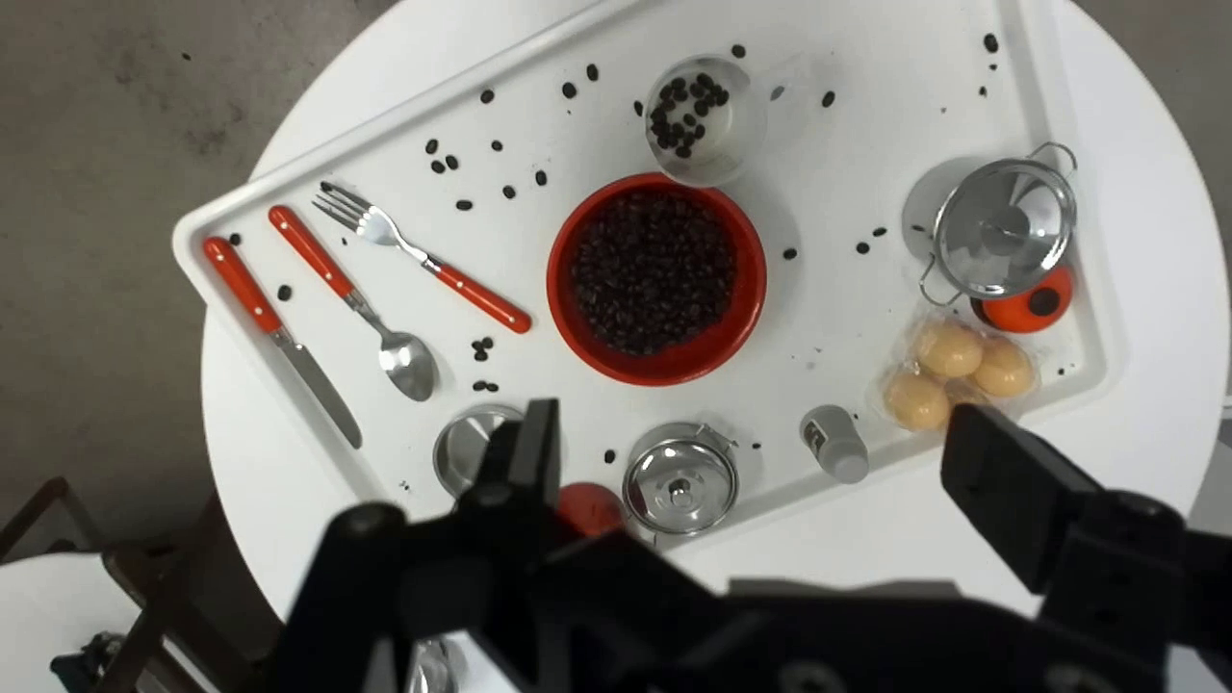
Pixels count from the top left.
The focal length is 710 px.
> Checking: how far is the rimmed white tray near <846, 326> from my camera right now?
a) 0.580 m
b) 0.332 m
a
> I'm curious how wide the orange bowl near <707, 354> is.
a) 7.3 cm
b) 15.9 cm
b
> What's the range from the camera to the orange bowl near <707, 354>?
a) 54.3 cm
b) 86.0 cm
a
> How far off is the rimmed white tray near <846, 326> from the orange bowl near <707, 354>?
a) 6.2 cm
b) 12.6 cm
b
